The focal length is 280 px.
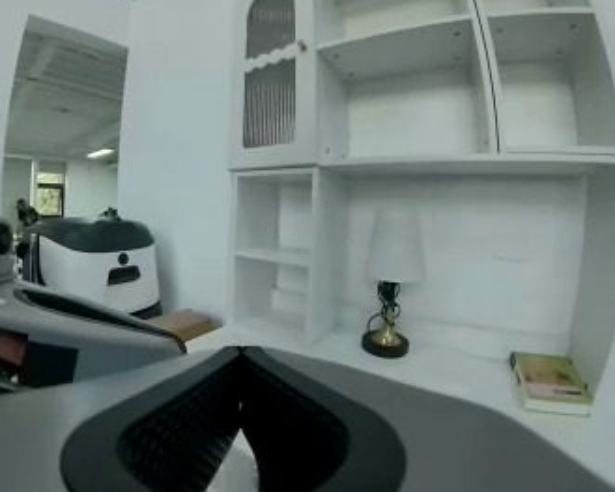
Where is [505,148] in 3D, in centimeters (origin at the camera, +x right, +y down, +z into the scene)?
(40.3, -17.9, 50.8)

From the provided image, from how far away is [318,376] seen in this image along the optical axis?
0.087m

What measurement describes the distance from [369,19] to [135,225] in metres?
1.276

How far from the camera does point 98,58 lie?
5.654 ft

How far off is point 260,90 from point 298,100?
0.453ft

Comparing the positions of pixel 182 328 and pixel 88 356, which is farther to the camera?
pixel 182 328

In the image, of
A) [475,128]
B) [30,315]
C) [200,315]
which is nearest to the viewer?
[30,315]

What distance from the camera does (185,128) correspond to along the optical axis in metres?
1.261

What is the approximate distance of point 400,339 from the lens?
0.793 meters

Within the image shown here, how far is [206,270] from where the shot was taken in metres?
1.261

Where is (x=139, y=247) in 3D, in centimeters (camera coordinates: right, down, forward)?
(-75.1, 2.3, 112.8)

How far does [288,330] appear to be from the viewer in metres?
0.883

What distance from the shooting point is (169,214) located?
1.369m

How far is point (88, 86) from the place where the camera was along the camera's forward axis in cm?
219.0

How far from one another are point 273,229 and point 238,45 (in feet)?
2.111

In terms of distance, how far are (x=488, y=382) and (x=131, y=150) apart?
6.711 ft

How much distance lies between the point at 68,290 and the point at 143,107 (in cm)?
122.5

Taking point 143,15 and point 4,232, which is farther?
point 143,15

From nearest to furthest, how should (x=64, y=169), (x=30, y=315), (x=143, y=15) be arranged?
(x=30, y=315)
(x=143, y=15)
(x=64, y=169)

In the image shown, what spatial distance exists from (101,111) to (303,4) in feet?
12.365

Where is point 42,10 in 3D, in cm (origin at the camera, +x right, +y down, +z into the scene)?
(-159.4, -146.8, 89.5)

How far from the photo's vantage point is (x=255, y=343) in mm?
787

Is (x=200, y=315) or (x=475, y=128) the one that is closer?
(x=475, y=128)
